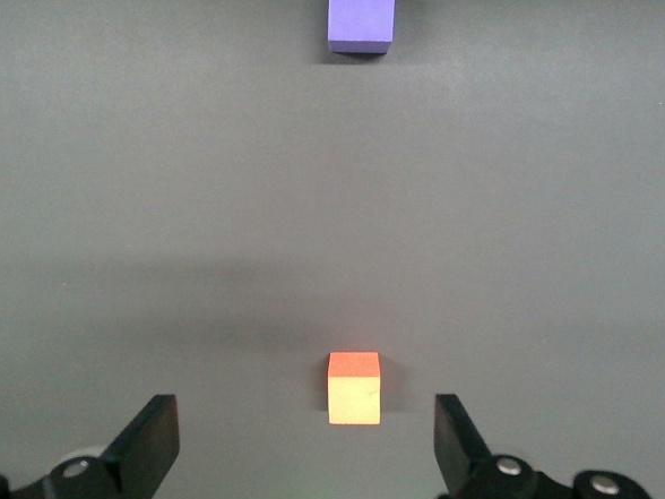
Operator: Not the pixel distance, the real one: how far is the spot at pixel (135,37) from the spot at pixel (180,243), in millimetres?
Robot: around 234 mm
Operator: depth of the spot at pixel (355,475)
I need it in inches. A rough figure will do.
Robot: around 24 in
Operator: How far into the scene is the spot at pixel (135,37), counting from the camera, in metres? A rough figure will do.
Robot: around 0.48 m
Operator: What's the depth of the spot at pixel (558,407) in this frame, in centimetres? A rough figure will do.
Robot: around 56 cm
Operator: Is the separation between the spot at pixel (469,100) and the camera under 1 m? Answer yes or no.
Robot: yes
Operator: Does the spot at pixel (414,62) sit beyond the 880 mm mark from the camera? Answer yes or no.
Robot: no
